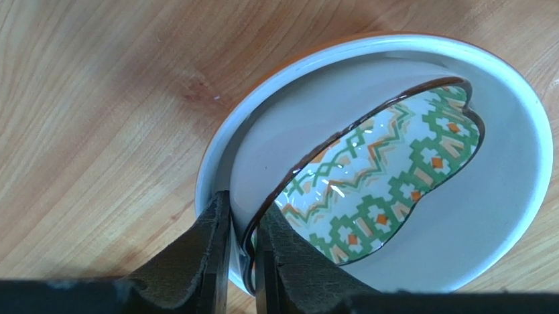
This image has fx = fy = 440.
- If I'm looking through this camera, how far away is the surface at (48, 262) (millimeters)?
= 226
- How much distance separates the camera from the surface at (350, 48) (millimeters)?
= 119
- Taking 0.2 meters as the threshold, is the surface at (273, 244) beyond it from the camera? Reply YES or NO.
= NO.
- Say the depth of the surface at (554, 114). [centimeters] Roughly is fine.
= 20
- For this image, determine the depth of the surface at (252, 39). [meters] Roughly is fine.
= 0.17
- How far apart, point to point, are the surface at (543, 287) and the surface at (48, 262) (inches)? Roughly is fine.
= 11
